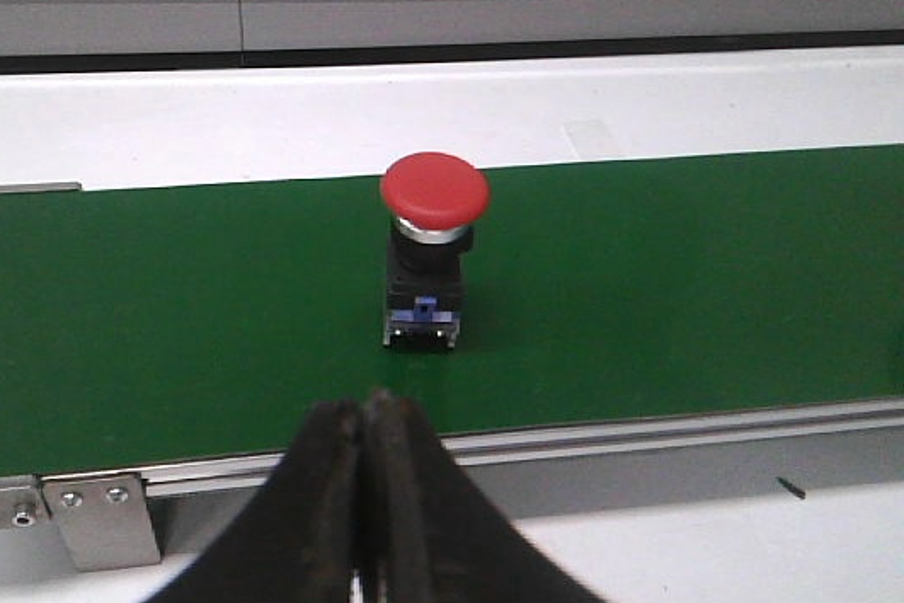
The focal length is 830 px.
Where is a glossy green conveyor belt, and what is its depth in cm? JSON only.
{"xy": [84, 331], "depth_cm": 33.7}
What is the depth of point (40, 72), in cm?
57.8
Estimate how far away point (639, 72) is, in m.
0.599
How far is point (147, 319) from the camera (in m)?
0.342
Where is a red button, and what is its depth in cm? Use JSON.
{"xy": [436, 191], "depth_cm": 29.2}
